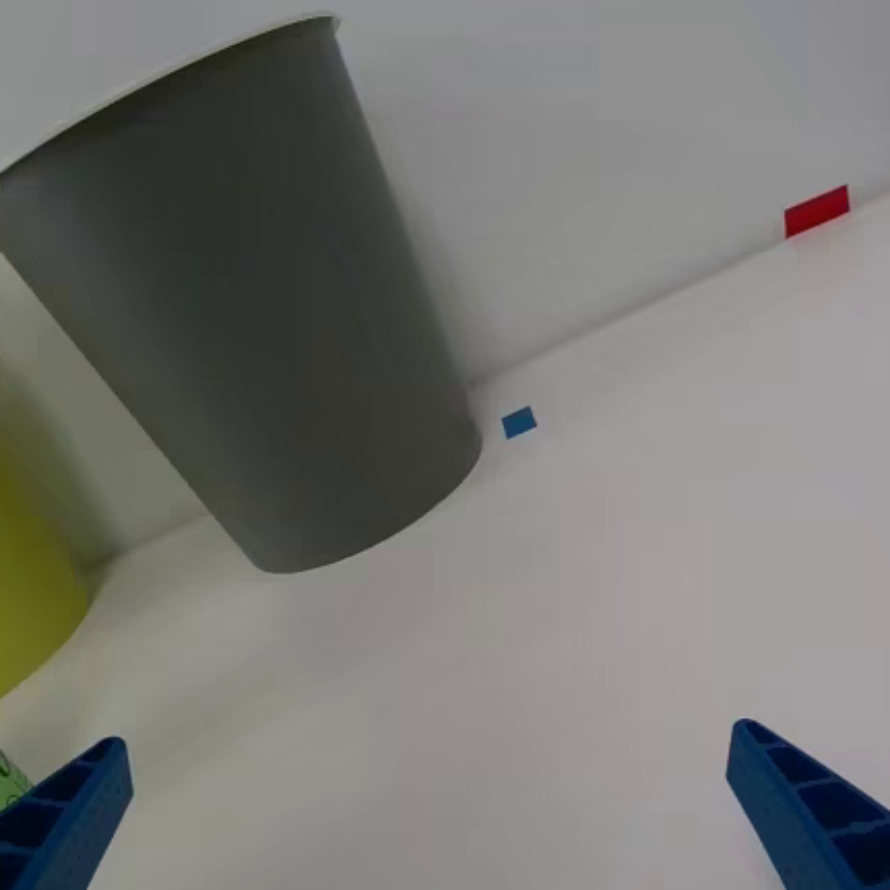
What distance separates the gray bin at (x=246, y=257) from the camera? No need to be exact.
35 cm.
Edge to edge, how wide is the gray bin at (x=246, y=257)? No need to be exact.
17 cm.
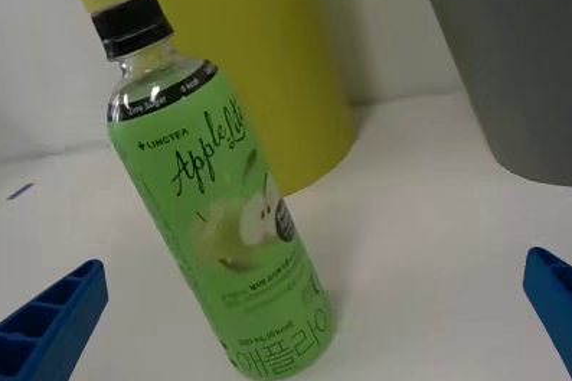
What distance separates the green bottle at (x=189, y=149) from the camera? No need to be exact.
25 cm.
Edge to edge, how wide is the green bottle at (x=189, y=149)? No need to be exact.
6 cm.
